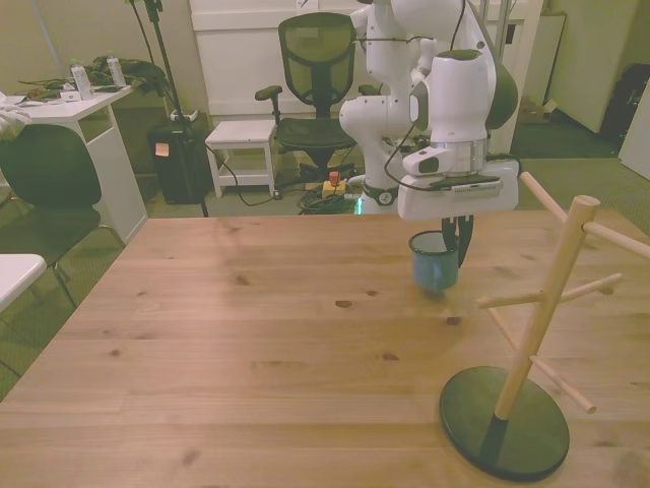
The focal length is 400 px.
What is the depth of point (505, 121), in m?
0.692
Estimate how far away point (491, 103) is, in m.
0.668
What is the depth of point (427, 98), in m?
0.646
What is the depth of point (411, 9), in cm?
73.4
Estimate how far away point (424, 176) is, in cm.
63.5
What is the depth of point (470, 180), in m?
0.638
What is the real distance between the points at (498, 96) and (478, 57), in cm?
11.0
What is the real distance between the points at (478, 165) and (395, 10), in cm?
36.1
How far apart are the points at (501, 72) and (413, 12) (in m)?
0.198
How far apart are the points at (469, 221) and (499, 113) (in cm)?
18.8
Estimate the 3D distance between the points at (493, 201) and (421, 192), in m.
0.121
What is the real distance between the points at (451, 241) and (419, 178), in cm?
13.2
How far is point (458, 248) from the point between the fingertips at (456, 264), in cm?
3.3
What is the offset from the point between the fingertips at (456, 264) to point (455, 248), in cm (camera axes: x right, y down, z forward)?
-0.9, -2.9, -2.2
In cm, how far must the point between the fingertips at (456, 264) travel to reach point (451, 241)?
5.3
